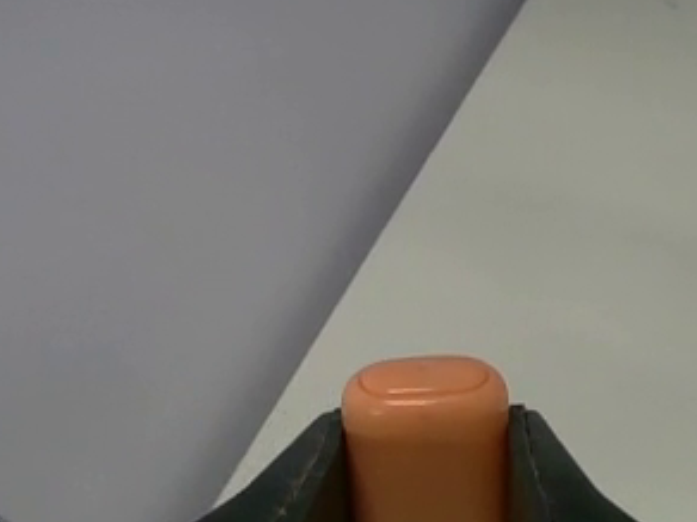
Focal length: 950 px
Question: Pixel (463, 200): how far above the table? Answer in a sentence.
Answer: It's 0.0 cm up.

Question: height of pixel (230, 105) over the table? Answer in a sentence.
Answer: Its height is 13.4 cm.

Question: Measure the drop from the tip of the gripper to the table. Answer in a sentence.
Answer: The tips are 29.5 cm up.

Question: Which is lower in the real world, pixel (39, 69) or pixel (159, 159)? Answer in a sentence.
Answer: Pixel (159, 159) is lower.

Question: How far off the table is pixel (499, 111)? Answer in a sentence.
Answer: Its height is 0.0 cm.

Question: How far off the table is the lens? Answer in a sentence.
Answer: The camera is at 40.6 cm.

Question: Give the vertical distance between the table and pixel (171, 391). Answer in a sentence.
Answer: It's 5.9 cm up.

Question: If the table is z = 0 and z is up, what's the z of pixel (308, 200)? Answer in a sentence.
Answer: Its height is 5.1 cm.

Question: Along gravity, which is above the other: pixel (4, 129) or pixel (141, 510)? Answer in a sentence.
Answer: It's pixel (4, 129).

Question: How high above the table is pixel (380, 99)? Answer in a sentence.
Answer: Its height is 4.8 cm.

